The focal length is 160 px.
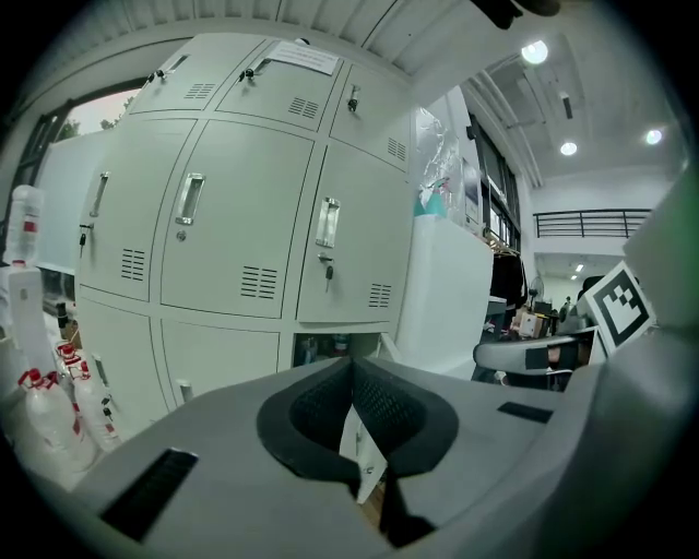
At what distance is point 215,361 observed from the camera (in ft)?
0.935

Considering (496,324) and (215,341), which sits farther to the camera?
(496,324)

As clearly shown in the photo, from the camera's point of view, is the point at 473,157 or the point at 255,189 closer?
the point at 255,189

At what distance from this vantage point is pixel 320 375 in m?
0.083

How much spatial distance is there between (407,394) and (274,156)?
44.9 centimetres

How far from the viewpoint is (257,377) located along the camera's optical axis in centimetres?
32.5

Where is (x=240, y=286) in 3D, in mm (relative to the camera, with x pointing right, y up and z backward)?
(-224, -17, -302)

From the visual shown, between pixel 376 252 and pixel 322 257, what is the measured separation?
0.151 metres

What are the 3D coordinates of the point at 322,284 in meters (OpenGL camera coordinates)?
(-0.061, -0.014, -0.360)

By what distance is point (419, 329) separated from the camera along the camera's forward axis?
456mm

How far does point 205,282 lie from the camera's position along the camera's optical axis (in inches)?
10.69

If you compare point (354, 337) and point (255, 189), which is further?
point (354, 337)

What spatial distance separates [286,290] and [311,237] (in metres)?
0.128

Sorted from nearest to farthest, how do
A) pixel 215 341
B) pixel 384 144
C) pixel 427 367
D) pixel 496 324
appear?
pixel 215 341
pixel 384 144
pixel 427 367
pixel 496 324

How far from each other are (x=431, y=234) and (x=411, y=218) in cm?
7.8

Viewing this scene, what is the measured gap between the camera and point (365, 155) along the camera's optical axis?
1.286 feet

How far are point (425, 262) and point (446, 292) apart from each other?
0.129 meters

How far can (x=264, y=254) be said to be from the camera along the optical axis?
31.7 cm

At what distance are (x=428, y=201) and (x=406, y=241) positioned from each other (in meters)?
0.257

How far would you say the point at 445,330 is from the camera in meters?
0.507

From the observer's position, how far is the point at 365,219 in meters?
0.400

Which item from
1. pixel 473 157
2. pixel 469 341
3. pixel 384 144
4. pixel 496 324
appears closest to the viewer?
pixel 384 144

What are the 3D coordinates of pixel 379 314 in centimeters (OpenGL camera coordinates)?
(8.0, -10.1, -44.3)
